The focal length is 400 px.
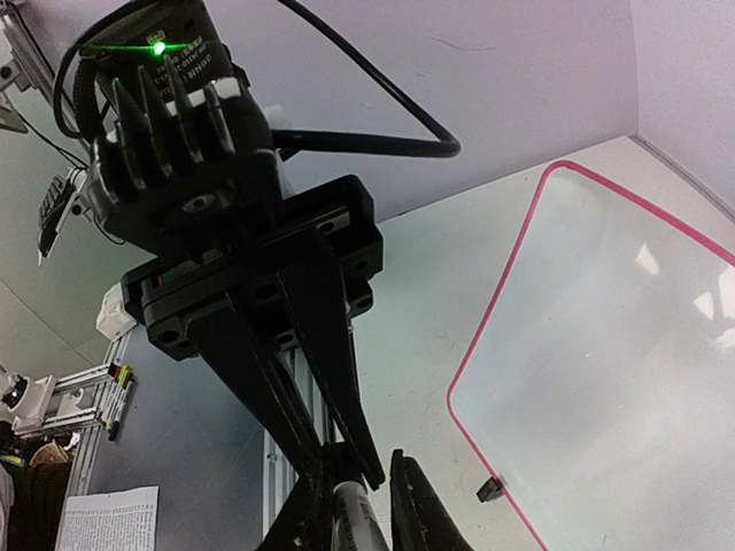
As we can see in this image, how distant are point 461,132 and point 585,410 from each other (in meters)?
0.572

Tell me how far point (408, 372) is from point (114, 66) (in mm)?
485

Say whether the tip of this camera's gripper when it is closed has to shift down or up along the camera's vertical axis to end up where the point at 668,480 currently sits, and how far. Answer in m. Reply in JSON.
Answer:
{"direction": "down", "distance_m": 0.091}

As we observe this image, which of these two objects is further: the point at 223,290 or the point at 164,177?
the point at 223,290

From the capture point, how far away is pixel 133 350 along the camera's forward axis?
799 millimetres

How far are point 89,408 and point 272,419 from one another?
2.678ft

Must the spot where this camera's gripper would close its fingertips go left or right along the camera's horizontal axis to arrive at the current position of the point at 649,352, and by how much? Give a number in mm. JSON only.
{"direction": "right", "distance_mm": 200}

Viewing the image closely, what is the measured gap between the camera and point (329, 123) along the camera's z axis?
0.668 meters

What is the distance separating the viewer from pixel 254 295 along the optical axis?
0.131 m

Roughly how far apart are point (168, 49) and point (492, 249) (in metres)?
0.580

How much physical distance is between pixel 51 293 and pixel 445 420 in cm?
144.2

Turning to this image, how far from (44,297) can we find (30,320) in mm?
196

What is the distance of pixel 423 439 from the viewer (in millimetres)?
448

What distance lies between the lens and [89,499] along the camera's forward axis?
1.723 ft

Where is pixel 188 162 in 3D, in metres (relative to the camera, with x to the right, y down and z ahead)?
(-0.029, -0.019, 0.061)

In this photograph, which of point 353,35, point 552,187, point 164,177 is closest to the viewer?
point 164,177

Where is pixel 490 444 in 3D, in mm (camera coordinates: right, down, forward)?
(134, 173, 366)

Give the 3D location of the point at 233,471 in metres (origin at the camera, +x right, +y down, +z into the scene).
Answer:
(-0.178, 0.276, 0.494)

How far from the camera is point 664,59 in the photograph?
504 millimetres

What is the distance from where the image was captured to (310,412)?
5.07 inches

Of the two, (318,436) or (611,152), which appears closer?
(318,436)

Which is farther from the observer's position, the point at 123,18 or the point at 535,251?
the point at 535,251

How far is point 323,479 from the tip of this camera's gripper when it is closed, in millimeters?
15

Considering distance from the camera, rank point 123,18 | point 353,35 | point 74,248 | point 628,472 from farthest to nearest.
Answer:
point 74,248, point 353,35, point 628,472, point 123,18

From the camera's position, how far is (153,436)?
591mm

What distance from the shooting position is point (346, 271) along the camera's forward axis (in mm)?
167

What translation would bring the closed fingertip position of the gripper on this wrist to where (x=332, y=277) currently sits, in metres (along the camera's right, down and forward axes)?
(-0.011, -0.051, 0.037)
